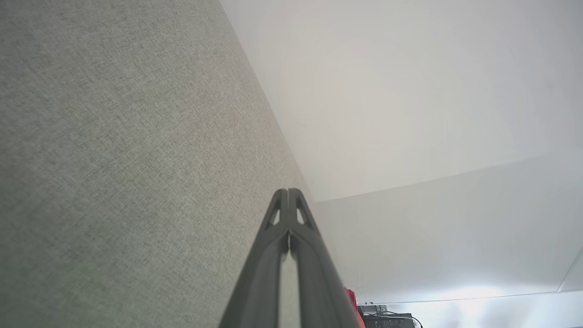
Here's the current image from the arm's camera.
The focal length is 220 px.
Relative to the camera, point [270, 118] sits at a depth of 15.9 in.
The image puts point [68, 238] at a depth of 4.4 in.
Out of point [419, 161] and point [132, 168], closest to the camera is point [132, 168].
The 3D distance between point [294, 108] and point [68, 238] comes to 22.6 in.
